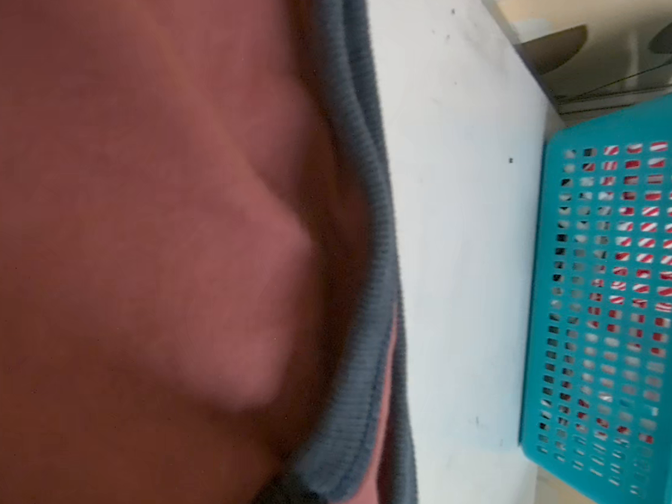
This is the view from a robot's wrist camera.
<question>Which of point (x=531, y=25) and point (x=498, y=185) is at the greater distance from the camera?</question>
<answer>Point (x=531, y=25)</answer>
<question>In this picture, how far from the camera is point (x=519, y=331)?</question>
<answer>Around 35.8 centimetres</answer>
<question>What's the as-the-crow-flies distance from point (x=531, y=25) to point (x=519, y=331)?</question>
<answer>Around 22.2 centimetres</answer>
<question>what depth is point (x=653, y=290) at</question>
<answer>Around 32.0 centimetres</answer>
